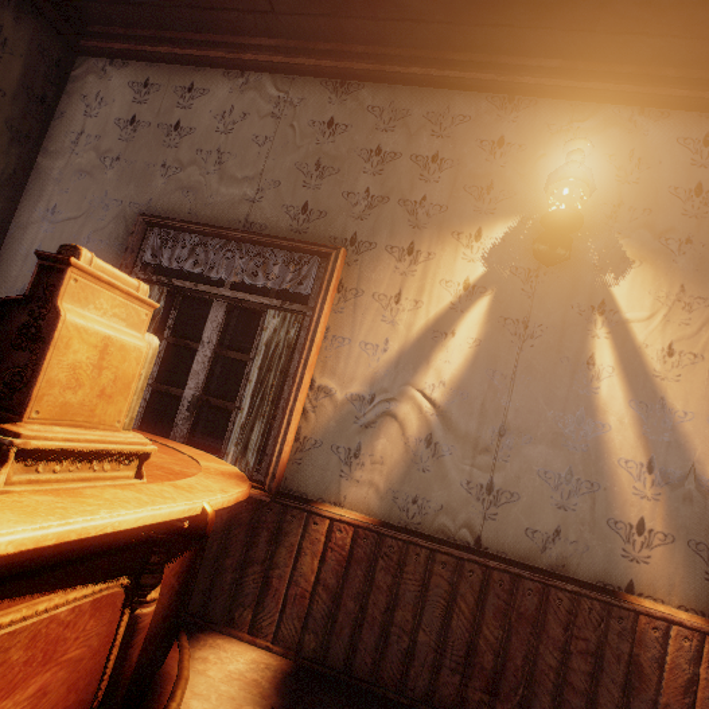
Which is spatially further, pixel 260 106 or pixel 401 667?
pixel 260 106

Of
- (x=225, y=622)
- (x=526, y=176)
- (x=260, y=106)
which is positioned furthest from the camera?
(x=260, y=106)

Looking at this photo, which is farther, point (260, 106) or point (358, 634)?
point (260, 106)

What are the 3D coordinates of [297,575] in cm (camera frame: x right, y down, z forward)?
(-32, 129, 244)

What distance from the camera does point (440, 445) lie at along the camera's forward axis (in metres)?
2.49

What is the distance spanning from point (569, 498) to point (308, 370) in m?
1.68

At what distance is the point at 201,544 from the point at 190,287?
187 cm

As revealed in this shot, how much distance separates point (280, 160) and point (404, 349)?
65.7 inches

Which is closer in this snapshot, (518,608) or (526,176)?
(518,608)

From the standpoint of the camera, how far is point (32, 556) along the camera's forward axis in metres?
0.98

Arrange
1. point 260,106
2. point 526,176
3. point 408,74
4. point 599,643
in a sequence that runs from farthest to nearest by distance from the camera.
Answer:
1. point 260,106
2. point 408,74
3. point 526,176
4. point 599,643

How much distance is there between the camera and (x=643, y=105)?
2.72m

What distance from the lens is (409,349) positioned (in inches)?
105

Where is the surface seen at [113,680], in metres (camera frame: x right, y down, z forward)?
(-0.71, 0.96, 1.24)

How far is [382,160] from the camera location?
9.97 feet

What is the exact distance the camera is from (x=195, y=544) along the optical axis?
1.63m

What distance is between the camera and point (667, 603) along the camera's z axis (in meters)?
2.04

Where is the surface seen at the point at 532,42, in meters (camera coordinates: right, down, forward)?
(1.12, -1.94, 2.79)

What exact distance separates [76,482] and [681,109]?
12.0ft

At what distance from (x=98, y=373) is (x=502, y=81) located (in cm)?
297

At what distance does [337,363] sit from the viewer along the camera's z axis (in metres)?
2.75

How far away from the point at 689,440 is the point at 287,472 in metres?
2.29

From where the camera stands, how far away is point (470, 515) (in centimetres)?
235
